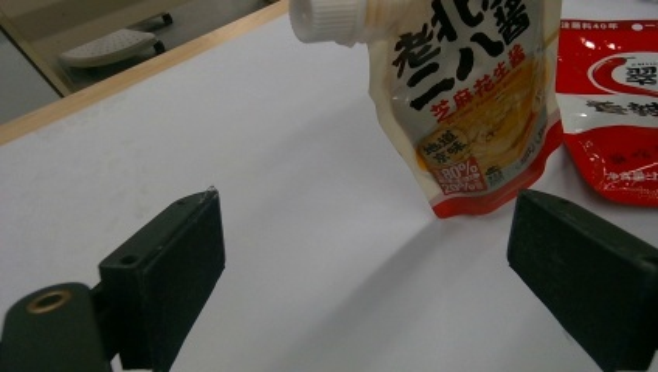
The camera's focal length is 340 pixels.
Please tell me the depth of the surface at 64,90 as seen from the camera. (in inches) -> 46.0 in from the camera.
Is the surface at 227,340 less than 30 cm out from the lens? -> Yes
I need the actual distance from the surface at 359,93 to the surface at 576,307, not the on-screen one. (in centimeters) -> Close to 26.1 cm.
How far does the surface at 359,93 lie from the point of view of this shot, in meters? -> It's 0.308 m away.
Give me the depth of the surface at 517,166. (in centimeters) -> Somewhere near 17.9 cm.
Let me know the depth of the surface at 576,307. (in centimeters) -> The surface at 576,307 sits about 7.3 cm away.
